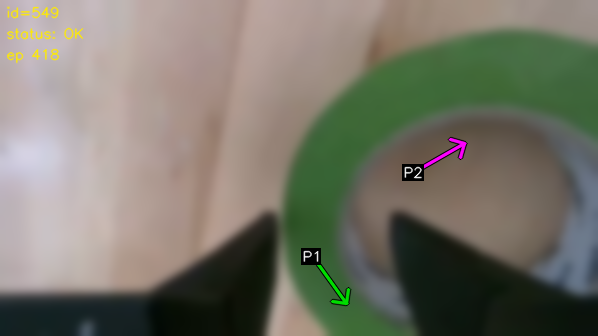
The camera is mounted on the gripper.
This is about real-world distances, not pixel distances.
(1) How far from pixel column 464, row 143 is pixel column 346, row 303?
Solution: 7.1 cm
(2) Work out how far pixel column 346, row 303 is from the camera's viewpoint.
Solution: Roughly 11.7 cm.
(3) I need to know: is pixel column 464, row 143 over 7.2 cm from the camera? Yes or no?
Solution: yes
